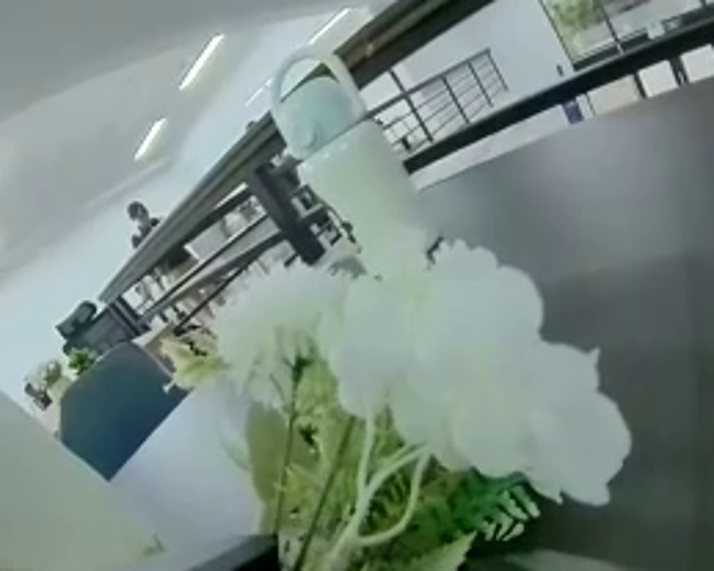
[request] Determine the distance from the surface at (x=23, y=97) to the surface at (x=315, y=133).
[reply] about 244.2 centimeters
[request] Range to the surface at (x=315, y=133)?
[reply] about 34.9 centimeters
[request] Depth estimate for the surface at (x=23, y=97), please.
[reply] about 181.9 centimeters
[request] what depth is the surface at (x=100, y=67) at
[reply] about 215.2 centimeters
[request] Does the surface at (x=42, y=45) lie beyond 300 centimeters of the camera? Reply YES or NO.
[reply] NO
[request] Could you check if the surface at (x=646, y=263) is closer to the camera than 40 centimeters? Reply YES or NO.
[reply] YES
